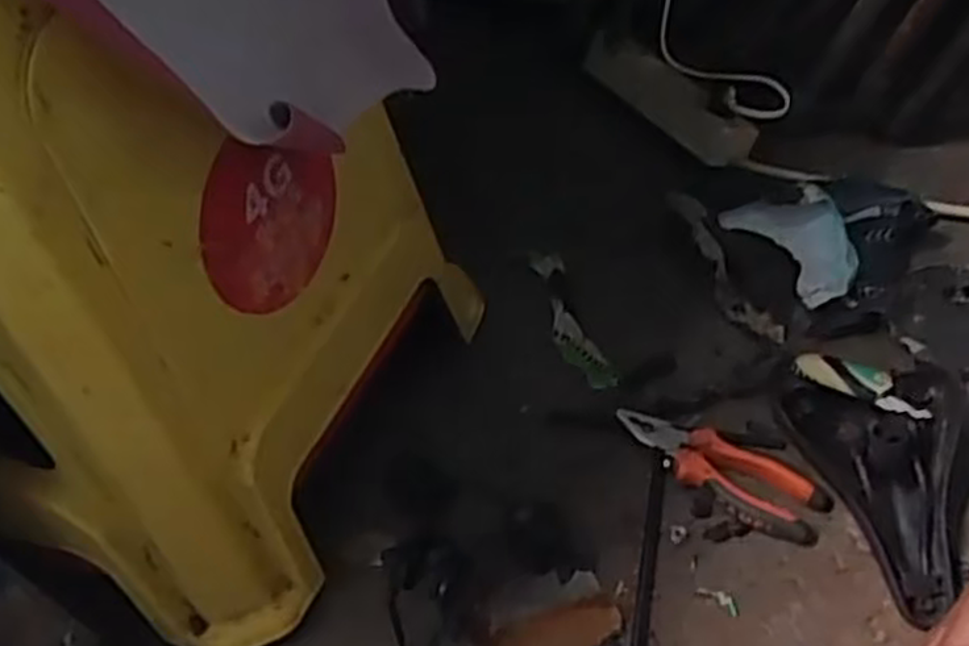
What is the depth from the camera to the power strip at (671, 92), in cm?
95.9
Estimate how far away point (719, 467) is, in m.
0.713
